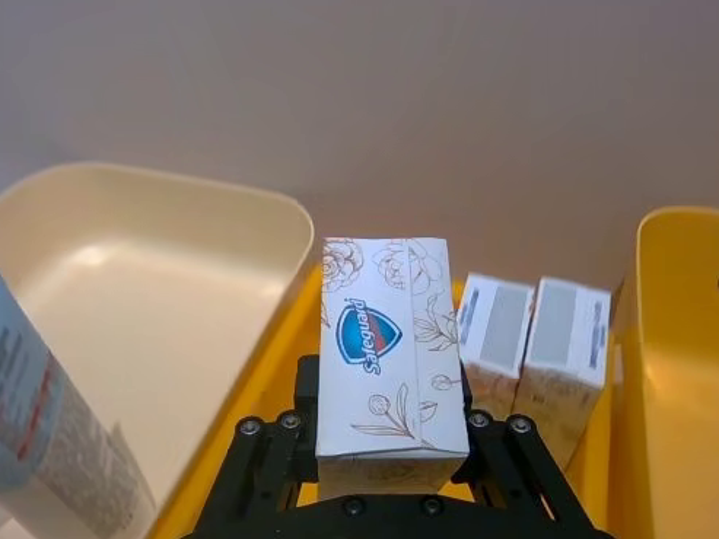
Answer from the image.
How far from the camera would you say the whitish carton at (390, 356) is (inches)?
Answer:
Approximately 5.7 inches
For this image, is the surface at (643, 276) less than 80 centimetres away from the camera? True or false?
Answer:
True
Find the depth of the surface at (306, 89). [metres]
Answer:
Approximately 0.352 metres
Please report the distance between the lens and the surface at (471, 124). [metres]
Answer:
Approximately 0.334 metres
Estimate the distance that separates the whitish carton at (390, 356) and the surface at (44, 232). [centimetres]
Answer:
Approximately 41.4 centimetres
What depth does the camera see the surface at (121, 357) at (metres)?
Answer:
Approximately 0.406 metres
